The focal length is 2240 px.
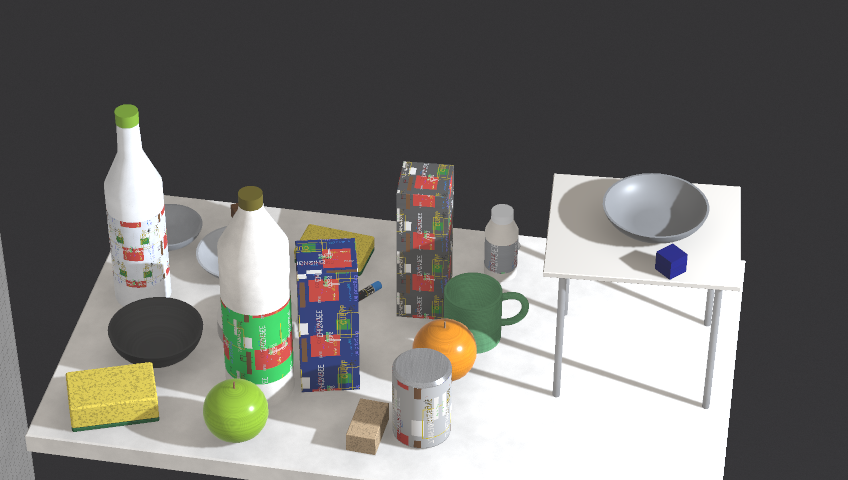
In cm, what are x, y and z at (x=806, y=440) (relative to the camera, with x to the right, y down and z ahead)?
(65.1, 34.1, 382.0)

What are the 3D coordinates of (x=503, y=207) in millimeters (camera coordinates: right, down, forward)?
(107, -44, 3029)

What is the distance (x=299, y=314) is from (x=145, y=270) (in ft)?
0.908

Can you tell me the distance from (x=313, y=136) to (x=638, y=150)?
0.651m

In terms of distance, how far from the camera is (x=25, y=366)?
3.958m

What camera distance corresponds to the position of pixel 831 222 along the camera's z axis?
4296 mm

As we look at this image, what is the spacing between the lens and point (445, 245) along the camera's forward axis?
2.928 meters

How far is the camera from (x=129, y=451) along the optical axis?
281.4 centimetres

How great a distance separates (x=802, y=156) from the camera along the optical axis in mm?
4463

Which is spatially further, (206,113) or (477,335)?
(206,113)

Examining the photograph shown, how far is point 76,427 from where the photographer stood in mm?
2828

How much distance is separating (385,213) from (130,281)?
4.467 ft

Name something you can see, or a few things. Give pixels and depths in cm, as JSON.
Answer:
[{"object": "can", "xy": [421, 398], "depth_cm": 275.5}]

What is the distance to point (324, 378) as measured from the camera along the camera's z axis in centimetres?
288.1

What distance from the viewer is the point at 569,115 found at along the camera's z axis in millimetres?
4570

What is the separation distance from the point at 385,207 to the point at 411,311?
1.332m

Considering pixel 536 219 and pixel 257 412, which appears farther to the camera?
pixel 536 219

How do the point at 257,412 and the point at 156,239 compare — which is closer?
the point at 257,412
